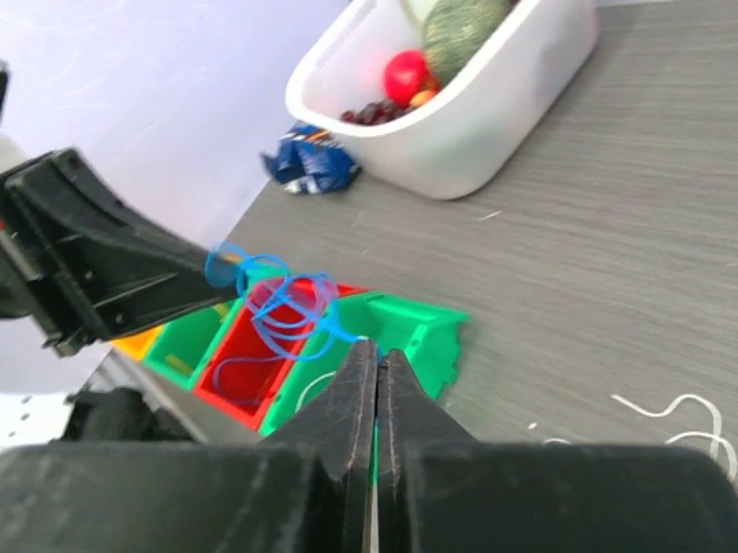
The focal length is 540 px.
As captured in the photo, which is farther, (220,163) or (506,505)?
(220,163)

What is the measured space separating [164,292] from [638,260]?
38.0 centimetres

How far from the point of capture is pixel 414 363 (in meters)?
0.439

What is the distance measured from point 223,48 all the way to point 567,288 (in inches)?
25.58

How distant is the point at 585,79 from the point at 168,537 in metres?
0.673

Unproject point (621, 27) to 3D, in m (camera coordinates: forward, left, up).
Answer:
(0.619, -0.295, 0.290)

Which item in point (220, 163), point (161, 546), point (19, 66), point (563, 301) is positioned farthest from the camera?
point (220, 163)

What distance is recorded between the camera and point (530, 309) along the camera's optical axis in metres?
0.486

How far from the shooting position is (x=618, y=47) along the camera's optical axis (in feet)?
1.979

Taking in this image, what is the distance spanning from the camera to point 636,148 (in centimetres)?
51.8

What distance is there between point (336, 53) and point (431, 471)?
0.720m

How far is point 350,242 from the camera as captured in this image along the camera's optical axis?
0.676 metres

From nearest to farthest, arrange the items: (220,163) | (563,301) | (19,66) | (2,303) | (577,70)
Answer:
(2,303)
(563,301)
(577,70)
(19,66)
(220,163)

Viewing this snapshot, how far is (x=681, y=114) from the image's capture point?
0.510 metres

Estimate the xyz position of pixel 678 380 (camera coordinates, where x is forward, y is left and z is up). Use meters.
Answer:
(0.386, -0.231, -0.077)

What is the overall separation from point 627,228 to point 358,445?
46.6 cm

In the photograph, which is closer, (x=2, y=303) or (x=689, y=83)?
(x=2, y=303)

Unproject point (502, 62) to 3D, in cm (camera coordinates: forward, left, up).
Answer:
(50.3, -12.5, 20.1)

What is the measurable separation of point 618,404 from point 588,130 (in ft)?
0.998

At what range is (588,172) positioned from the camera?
20.99 inches

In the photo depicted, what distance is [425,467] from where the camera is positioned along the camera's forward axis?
35 mm

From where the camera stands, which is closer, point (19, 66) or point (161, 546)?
point (161, 546)

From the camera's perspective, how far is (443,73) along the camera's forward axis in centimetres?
63.2
